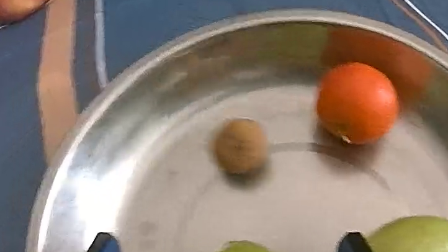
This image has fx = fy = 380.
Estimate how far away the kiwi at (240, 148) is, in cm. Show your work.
Physical size ≈ 2.5 cm
Opposite edges: (212, 151), (268, 147)
Apparent size = √((268 - 212)² + (151 - 147)²) = 56 px
Distance from the camera = focal length · physical size / apparent size = 380 · 2.5 / 56 = 17.0 cm
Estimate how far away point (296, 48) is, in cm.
18.8
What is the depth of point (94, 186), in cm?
17.4
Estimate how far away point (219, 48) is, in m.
0.187
